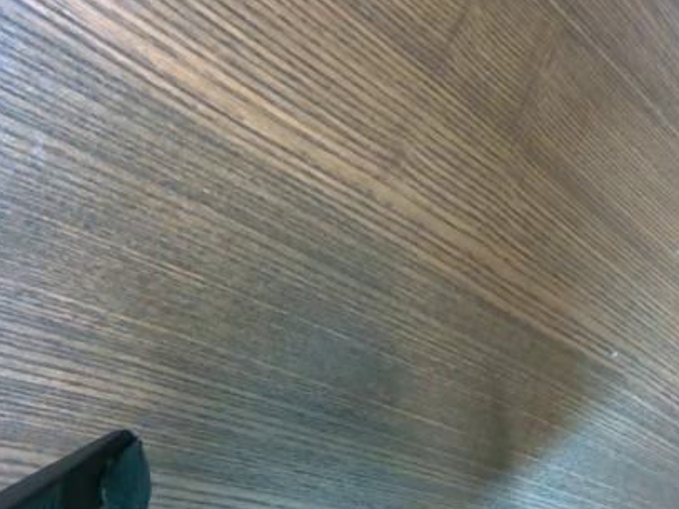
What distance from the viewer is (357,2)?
15.6 centimetres

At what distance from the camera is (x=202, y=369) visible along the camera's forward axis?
146 mm

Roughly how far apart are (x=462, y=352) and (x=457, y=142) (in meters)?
0.071

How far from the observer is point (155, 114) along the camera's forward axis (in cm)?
13.6

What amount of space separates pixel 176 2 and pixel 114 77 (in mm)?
24

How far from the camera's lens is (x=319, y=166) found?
0.155 meters

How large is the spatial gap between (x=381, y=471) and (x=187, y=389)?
6.8cm

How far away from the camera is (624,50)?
0.205 m

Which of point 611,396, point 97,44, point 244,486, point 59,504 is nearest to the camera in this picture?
point 59,504

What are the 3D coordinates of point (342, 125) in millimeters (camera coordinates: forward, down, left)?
(157, -36, -1)

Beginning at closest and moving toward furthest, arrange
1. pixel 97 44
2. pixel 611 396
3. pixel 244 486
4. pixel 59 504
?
pixel 59 504, pixel 97 44, pixel 244 486, pixel 611 396

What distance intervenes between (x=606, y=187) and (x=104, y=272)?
18.0 centimetres

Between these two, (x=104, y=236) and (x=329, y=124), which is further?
(x=329, y=124)

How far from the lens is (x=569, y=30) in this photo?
191 mm

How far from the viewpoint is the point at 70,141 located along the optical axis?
0.130 metres

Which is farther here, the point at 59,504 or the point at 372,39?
the point at 372,39

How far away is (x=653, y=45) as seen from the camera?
21.2 cm

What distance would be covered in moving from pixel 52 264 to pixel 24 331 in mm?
16

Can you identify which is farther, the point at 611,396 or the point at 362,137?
the point at 611,396

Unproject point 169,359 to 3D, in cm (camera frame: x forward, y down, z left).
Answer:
(14.2, 2.6, 4.2)

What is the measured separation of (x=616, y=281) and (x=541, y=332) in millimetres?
47

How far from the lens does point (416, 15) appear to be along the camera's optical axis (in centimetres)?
16.4

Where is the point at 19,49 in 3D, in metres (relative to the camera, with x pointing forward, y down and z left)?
(0.125, -0.043, 0.066)
